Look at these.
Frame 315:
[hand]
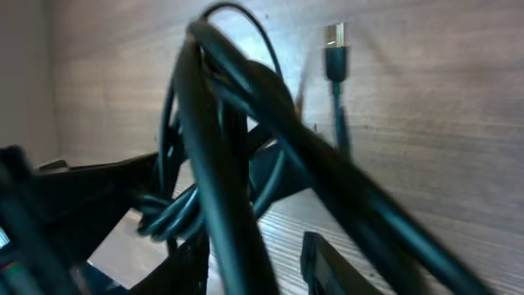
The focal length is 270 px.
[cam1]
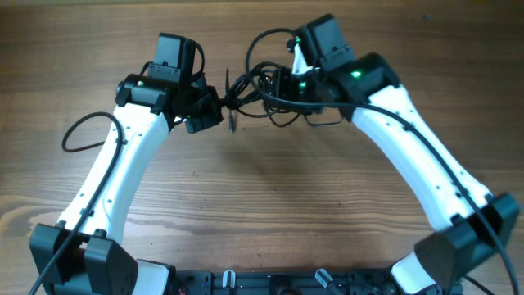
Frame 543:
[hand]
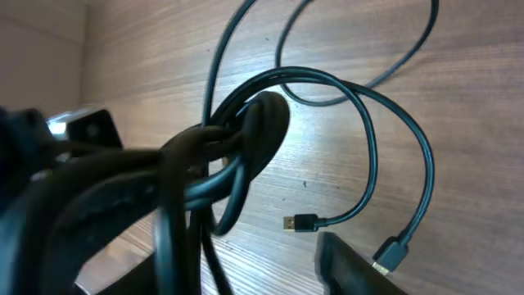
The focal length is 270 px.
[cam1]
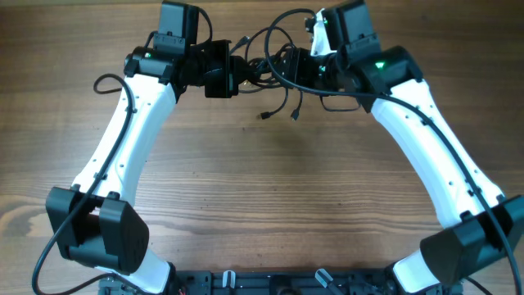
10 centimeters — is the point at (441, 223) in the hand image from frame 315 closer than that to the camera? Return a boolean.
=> false
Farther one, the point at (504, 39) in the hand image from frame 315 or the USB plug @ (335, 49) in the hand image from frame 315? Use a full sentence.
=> Of the point at (504, 39) in the hand image from frame 315 and the USB plug @ (335, 49) in the hand image from frame 315, the more distant from the viewpoint is the USB plug @ (335, 49) in the hand image from frame 315.
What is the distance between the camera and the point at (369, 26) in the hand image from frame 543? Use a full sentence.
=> From the lens, the point at (369, 26) in the hand image from frame 543 is about 30.3 centimeters away.
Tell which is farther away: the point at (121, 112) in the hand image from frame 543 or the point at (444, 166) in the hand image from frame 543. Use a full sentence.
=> Measured from the camera, the farther of the point at (121, 112) in the hand image from frame 543 and the point at (444, 166) in the hand image from frame 543 is the point at (121, 112) in the hand image from frame 543.
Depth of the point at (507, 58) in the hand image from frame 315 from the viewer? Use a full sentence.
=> The range from the camera to the point at (507, 58) in the hand image from frame 315 is 21.1 centimeters.
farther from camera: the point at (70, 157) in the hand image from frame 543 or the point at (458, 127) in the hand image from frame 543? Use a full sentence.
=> Of the point at (70, 157) in the hand image from frame 543 and the point at (458, 127) in the hand image from frame 543, the one farther from the camera is the point at (458, 127) in the hand image from frame 543.
